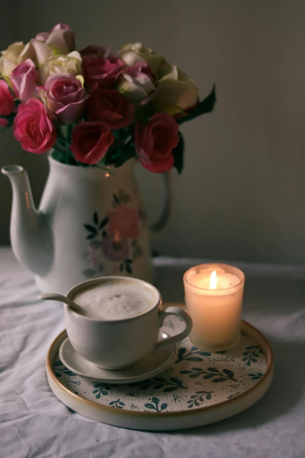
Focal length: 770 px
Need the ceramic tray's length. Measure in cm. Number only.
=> 20.1
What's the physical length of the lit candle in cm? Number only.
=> 8.9
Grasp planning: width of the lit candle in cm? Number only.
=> 5.7
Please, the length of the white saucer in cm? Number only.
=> 10.5
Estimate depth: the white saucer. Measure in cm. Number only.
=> 73.4
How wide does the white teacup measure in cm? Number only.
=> 8.5
